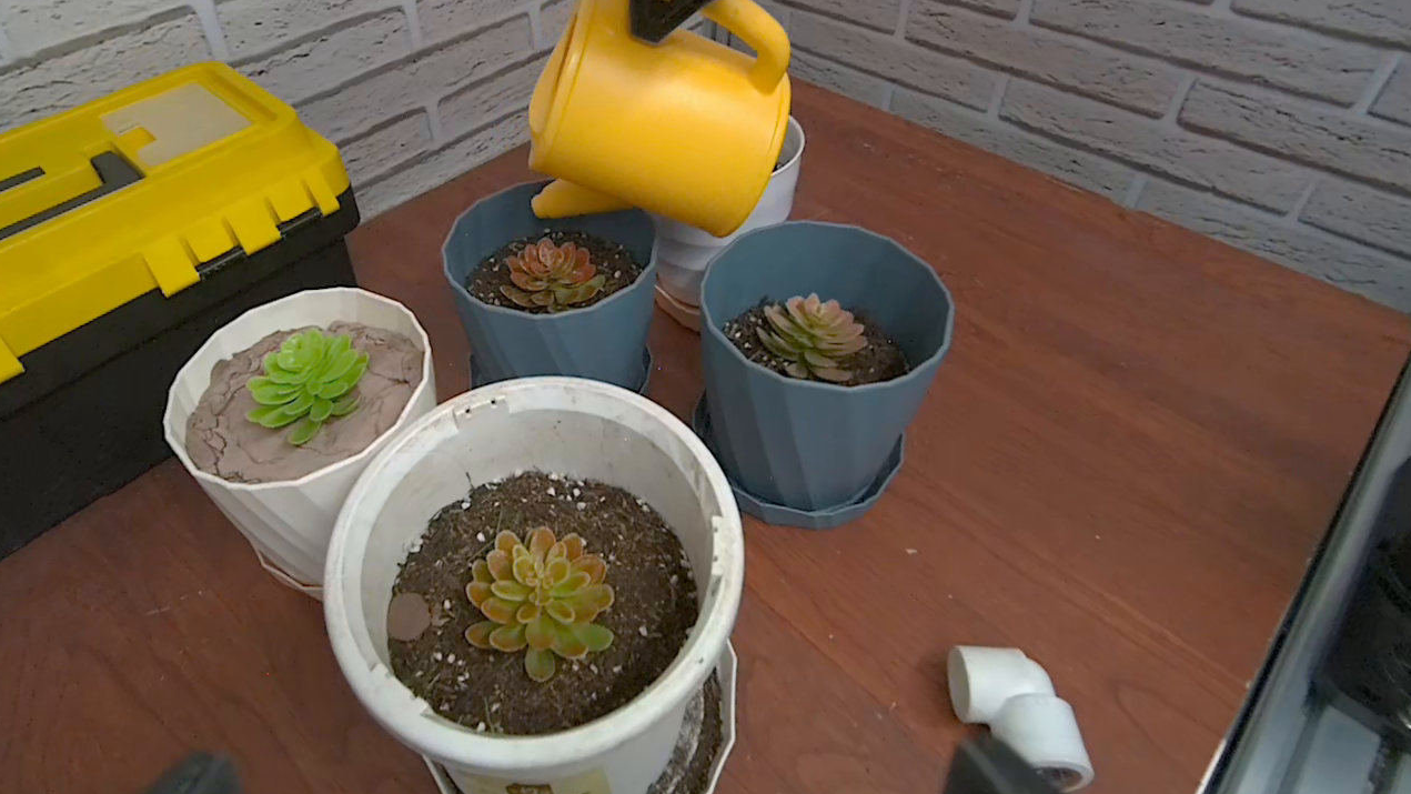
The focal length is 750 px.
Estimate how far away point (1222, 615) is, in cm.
41.4
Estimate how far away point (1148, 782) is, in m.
0.36
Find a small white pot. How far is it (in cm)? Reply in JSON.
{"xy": [278, 512], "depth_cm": 36.3}
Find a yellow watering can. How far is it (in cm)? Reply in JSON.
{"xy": [655, 123], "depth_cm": 37.1}
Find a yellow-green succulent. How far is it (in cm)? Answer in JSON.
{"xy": [537, 591], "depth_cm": 30.8}
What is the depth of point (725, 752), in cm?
36.0
